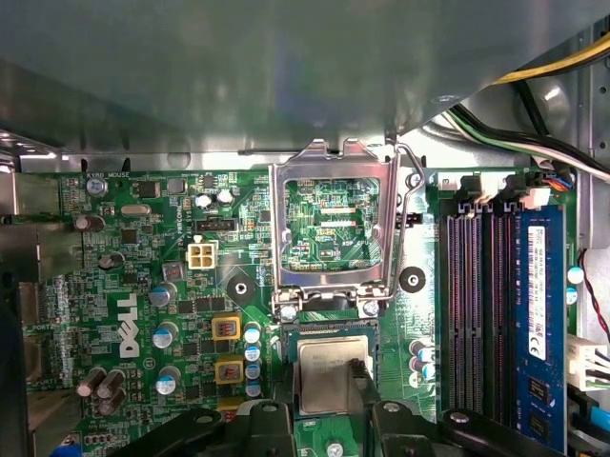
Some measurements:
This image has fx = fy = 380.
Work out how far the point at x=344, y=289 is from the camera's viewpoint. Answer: around 15.6 cm
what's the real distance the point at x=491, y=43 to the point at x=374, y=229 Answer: around 9.1 cm
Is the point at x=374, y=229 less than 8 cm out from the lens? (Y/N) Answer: N
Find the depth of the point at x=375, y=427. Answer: around 10.1 cm
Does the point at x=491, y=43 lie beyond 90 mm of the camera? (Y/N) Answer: N
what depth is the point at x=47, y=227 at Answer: around 12.9 cm
